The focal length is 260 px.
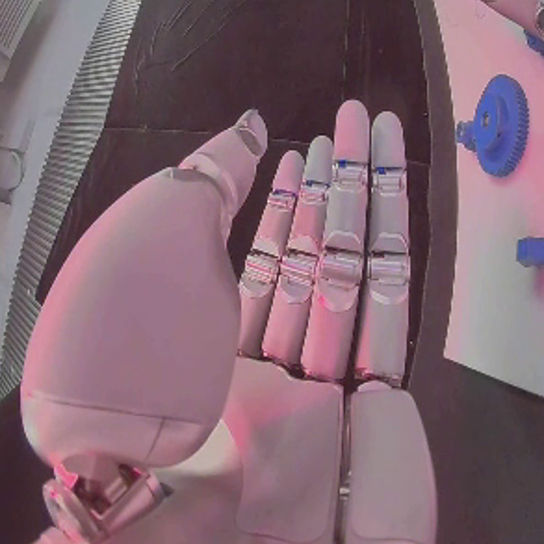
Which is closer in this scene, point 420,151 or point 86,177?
point 420,151

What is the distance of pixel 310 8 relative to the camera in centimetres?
70.3

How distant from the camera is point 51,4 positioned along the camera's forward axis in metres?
0.945

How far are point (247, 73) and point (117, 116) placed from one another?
2.008 feet

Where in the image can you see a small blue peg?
(535, 253)

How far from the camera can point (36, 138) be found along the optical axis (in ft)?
3.136

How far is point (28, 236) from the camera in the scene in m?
0.913

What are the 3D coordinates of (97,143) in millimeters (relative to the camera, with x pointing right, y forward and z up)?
(-781, 872, 450)

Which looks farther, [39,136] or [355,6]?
[39,136]

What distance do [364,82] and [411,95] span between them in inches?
5.75

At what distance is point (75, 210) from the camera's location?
2.791ft

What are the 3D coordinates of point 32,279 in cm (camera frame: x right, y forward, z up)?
(-117.7, 87.7, -9.3)

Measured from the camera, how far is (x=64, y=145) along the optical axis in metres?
0.932

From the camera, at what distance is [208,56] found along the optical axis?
76.8cm

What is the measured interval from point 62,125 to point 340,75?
1.429 m

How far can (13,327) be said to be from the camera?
85.6cm

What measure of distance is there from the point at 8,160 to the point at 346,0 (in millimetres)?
2052
